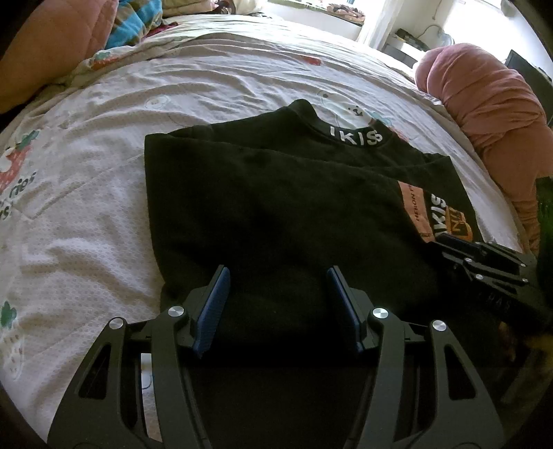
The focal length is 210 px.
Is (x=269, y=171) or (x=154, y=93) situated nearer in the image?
(x=269, y=171)

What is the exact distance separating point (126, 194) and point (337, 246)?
16.0 centimetres

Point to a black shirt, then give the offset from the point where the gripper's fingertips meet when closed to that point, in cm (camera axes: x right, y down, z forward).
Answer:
(270, 207), offset (-0.3, -4.3, 0.3)

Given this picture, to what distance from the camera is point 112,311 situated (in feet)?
0.303

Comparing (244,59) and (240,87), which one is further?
(244,59)

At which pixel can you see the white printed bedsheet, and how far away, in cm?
[104, 207], 12.4 cm

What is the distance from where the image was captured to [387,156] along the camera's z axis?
0.750 feet

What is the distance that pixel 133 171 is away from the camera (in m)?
0.146

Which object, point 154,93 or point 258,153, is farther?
point 154,93

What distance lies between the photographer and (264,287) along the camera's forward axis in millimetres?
112

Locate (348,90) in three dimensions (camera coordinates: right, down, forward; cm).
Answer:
(13.8, -24.5, 33.1)

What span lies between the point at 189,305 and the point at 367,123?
31.1 cm

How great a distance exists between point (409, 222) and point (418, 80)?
75.9 cm

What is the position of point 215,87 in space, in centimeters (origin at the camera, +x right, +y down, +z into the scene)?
(-8.0, -17.7, 23.5)

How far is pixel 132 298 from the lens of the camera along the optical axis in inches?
3.99

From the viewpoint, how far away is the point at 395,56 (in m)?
1.879

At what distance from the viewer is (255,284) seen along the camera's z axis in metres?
0.113

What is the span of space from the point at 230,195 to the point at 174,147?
6.1cm

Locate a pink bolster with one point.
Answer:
(484, 103)

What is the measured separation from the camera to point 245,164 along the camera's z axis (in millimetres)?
149
